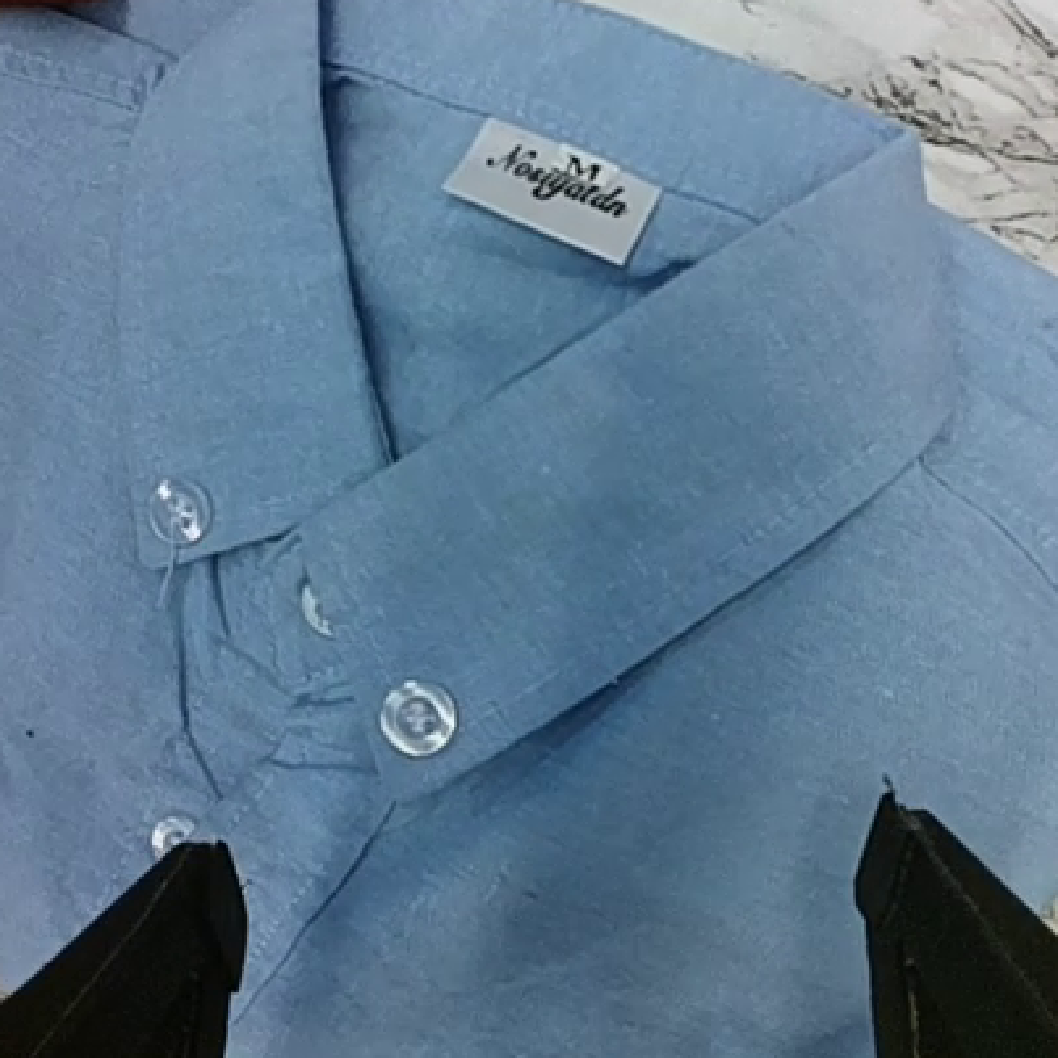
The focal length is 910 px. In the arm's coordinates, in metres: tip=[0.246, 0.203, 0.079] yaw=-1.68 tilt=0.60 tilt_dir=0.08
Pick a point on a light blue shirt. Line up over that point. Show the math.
Light blue shirt: at (571, 526)
Spot straight below the gripper: (564, 797)
Error right in the picture ~ 0.002 m
Error up in the picture ~ 0.044 m
Picture right, in the arm's axes = (cos(yaw), sin(yaw)) = (cos(-1.68), sin(-1.68)) = (-0.109, -0.994)
Picture up, in the arm's axes = (-sin(yaw), cos(yaw)) = (0.994, -0.109)
Move = error right * picture right + error up * picture up = 0.002 * (-0.109, -0.994) + 0.044 * (0.994, -0.109) = (0.044, -0.007) m
Target = tip + move = (0.246, 0.203) + (0.044, -0.007) = (0.290, 0.196) m
Distance to move = sqrt(0.044**2 + (-0.007)**2) = 0.045 m
Lined up to begin with (within 0.02 m)? 0.045 >= 0.02, so no
